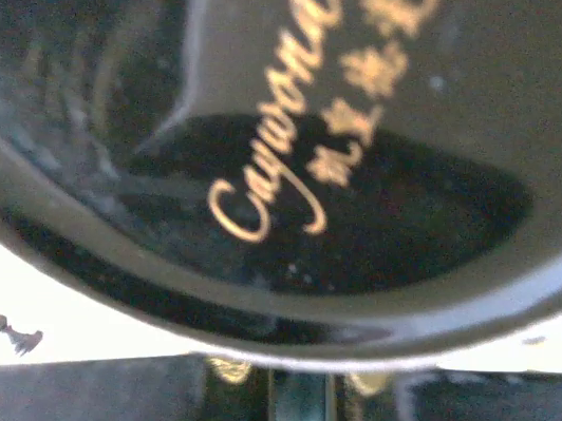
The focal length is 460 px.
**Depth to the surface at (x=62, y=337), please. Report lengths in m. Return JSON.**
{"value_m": 0.312}

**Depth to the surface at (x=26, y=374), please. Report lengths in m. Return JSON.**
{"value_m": 0.037}

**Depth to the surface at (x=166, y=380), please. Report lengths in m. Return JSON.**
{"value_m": 0.038}

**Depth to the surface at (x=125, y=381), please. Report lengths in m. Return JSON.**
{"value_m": 0.035}

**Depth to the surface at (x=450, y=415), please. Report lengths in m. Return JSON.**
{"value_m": 0.032}

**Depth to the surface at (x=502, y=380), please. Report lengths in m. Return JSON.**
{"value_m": 0.034}

